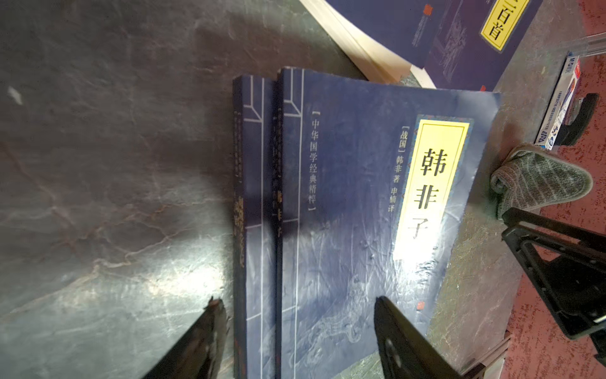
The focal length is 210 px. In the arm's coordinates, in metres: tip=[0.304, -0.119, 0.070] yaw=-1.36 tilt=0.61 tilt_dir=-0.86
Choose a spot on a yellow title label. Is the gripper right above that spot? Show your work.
Yellow title label: pixel (430, 183)
Where the gripper would land: (282, 285)
Error right in the image ≈ 0.096 m
Error up in the image ≈ 0.044 m
Image right, in the arm's axes = (cos(yaw), sin(yaw)) = (cos(-1.36), sin(-1.36)) = (0.209, -0.978)
Image up, in the arm's axes = (-sin(yaw), cos(yaw)) = (0.978, 0.209)
Move = error right * image right + error up * image up = 0.096 * (0.209, -0.978) + 0.044 * (0.978, 0.209) = (0.063, -0.085) m
New position = tip + move = (0.304, -0.119) + (0.063, -0.085) = (0.367, -0.204) m
Length of the move = sqrt(0.063^2 + (-0.085)^2) = 0.106 m
Lined up (within 0.02 m)? 0.106 >= 0.02, so no
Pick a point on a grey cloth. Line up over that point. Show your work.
Grey cloth: pixel (540, 178)
Where the gripper would land: (282, 285)
Error right in the image ≈ 0.437 m
Error up in the image ≈ 0.018 m
Image right, in the arm's axes = (cos(yaw), sin(yaw)) = (cos(-1.36), sin(-1.36)) = (0.209, -0.978)
Image up, in the arm's axes = (-sin(yaw), cos(yaw)) = (0.978, 0.209)
Move = error right * image right + error up * image up = 0.437 * (0.209, -0.978) + 0.018 * (0.978, 0.209) = (0.109, -0.424) m
New position = tip + move = (0.304, -0.119) + (0.109, -0.424) = (0.413, -0.543) m
Length of the move = sqrt(0.109^2 + (-0.424)^2) = 0.438 m
Lined up before the move (within 0.02 m)? 0.438 >= 0.02, so no
